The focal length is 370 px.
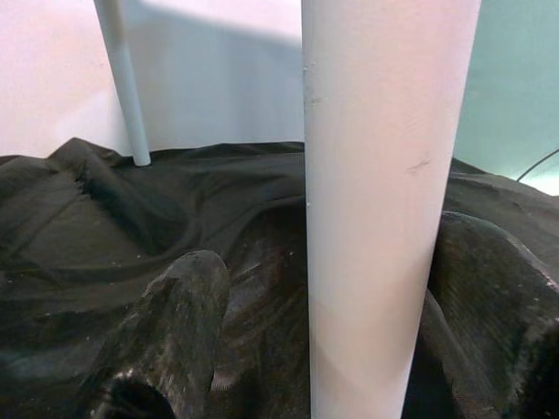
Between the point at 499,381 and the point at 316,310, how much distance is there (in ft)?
0.144

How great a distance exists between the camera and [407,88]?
0.223ft

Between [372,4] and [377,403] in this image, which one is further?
[377,403]

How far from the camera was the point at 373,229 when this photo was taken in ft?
0.263

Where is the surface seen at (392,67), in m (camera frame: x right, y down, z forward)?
(0.021, -0.026, 0.067)

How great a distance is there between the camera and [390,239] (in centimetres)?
8.1

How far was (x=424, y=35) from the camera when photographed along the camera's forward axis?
0.064m

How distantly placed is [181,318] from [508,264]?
6.2cm

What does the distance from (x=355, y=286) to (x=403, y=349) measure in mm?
26

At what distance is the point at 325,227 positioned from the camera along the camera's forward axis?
8.5cm

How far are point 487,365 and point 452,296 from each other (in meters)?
0.016

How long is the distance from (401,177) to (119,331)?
0.061 m

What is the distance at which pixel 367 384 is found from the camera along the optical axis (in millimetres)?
98

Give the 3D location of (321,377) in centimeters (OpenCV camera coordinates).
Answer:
(1.2, 4.7, 10.4)

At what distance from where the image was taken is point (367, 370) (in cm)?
9.6

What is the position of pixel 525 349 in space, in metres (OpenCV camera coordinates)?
(0.040, 0.023, 0.059)

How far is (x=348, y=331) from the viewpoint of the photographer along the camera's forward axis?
3.66 inches

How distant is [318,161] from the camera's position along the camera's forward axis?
81 millimetres

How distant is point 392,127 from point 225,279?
5.8 cm
